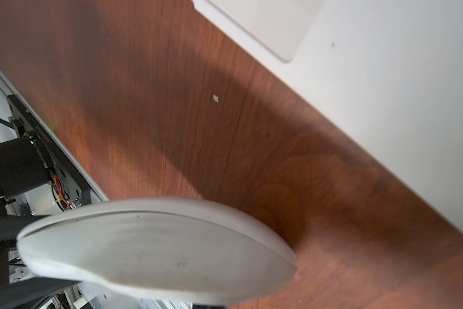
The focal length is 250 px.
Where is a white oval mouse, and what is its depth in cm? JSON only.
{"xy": [160, 247], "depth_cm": 8.1}
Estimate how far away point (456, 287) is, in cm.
7.9
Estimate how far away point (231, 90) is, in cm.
10.6
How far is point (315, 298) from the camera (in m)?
0.121
